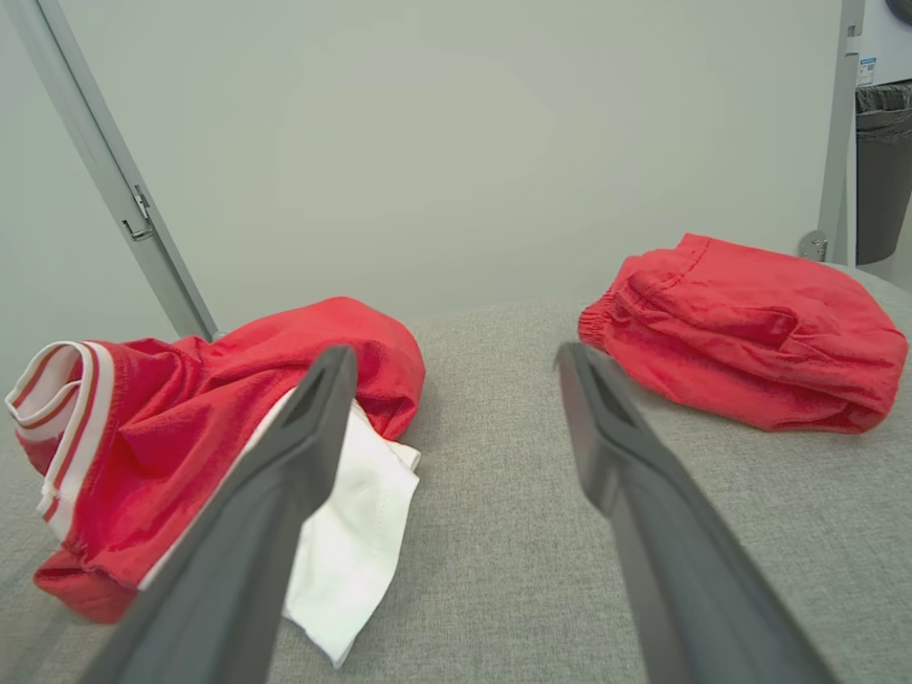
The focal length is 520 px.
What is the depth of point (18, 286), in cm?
81.2
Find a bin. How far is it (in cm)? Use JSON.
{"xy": [889, 168], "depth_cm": 91.4}
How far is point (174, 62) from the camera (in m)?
0.645
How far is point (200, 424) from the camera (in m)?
0.255
